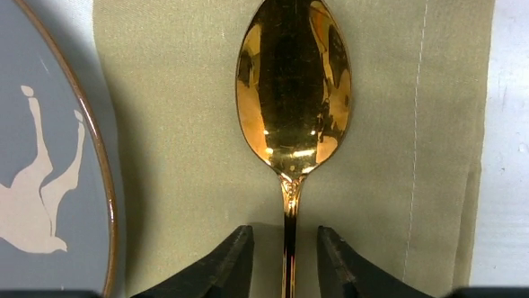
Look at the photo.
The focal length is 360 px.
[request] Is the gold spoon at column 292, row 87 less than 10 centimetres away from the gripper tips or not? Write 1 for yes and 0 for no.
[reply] 1
